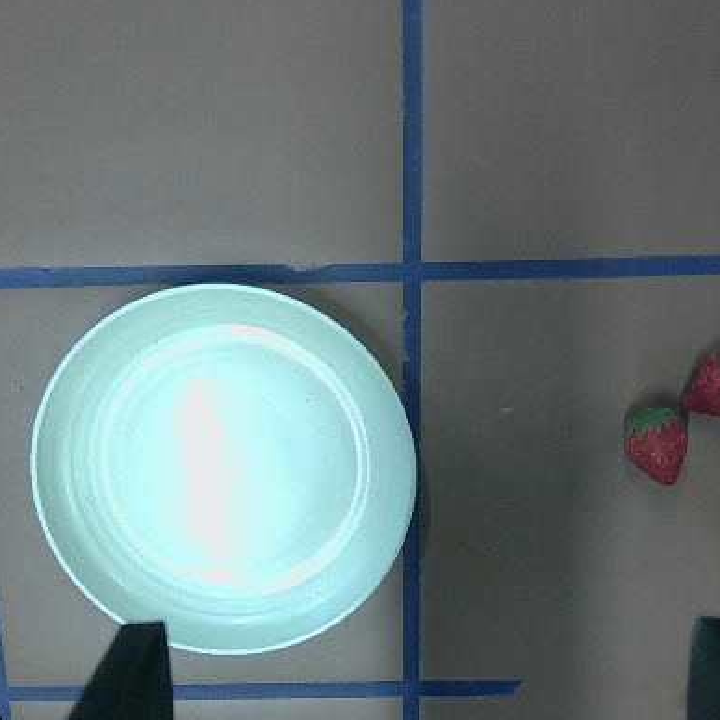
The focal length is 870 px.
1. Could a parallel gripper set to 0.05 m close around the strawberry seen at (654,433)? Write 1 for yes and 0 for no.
1
